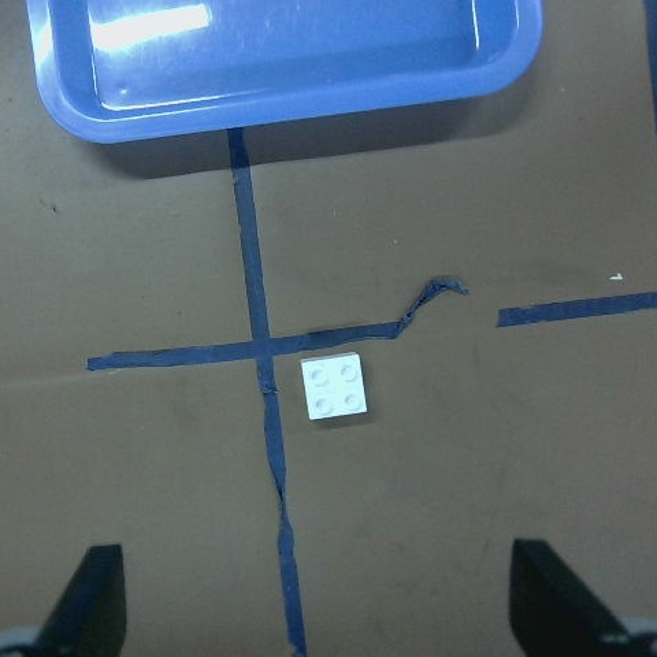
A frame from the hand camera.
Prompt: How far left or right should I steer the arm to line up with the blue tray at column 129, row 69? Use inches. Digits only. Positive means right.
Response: -3.6

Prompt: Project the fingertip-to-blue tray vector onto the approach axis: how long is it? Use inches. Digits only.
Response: 8.6

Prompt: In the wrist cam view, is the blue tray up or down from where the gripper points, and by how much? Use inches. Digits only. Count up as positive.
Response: 7.4

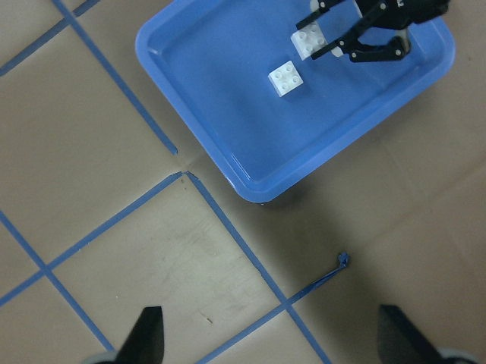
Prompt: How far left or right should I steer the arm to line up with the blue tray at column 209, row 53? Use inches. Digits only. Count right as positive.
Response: -2.3

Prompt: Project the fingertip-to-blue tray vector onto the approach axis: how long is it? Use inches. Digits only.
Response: 12.6

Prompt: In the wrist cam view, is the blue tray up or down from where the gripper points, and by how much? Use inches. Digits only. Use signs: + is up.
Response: 7.7

